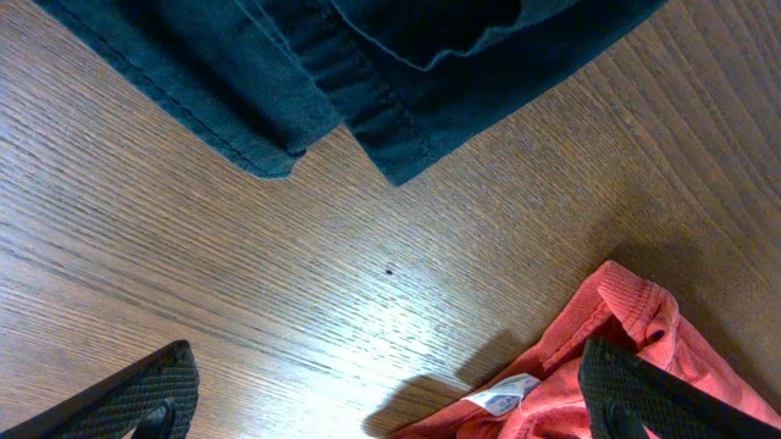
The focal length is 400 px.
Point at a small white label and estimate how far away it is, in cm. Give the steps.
Position in the image: (503, 396)
Edge pixels: (481, 406), (537, 380)
Apparent span = √((537 − 481)² + (406 − 380)²) = 62 px
Actual span ≈ 3.2 cm
Distance from the camera = focal length × actual span ÷ apparent span = 400 × 3.2 ÷ 62 = 20.6 cm
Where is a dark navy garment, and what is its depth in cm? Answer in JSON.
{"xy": [266, 71], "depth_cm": 9.0}
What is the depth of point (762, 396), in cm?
26.0
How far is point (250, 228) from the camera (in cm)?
14.4
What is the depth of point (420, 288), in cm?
17.0
